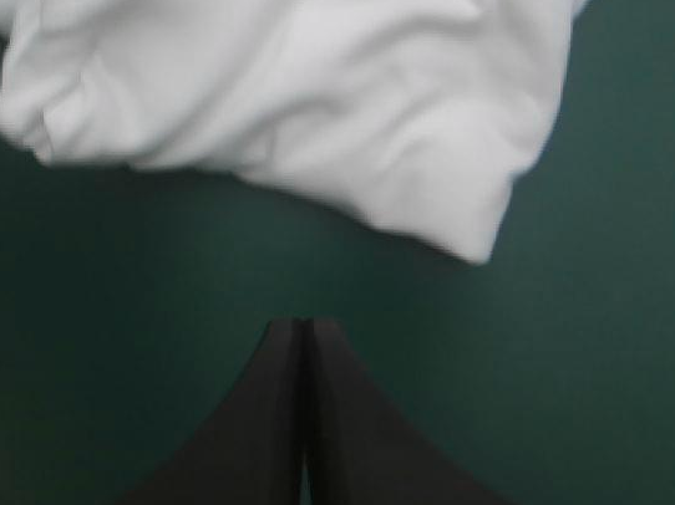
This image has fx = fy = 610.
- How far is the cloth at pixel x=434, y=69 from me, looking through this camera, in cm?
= 25.4
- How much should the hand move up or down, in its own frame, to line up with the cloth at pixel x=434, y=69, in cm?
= 3.5 up
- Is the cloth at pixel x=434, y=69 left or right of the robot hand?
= right
